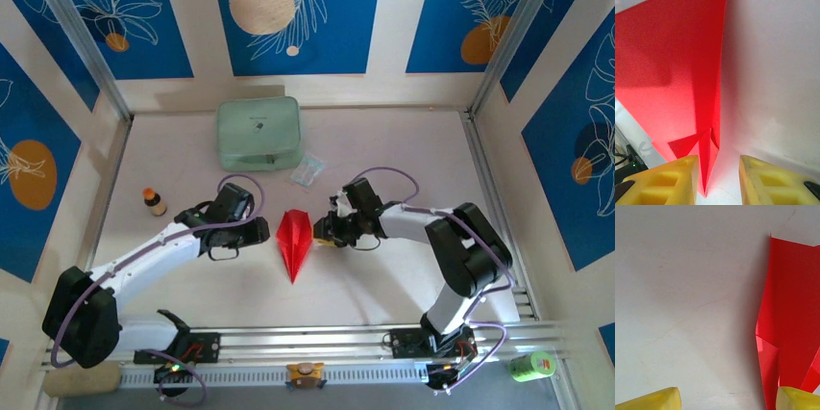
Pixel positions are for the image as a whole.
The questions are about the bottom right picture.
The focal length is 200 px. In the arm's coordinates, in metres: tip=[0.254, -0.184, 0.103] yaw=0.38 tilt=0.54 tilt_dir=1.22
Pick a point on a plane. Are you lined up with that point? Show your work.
Plane: at (801, 318)
Where the gripper would land: (691, 358)
Gap right in the image ~ 0.082 m
Gap up in the image ~ 0.034 m
Image right, in the arm's axes = (cos(yaw), sin(yaw)) = (cos(0.38), sin(0.38)) = (0.929, 0.371)
Image up, in the arm's axes = (-sin(yaw), cos(yaw)) = (-0.371, 0.929)
Move = gap right * image right + gap up * image up = 0.082 * (0.929, 0.371) + 0.034 * (-0.371, 0.929) = (0.064, 0.062) m
New position = tip + move = (0.254, -0.184) + (0.064, 0.062) = (0.318, -0.122) m
Length of the move = sqrt(0.064**2 + 0.062**2) = 0.089 m
Lined up (within 0.02 m)? 0.089 >= 0.02, so no
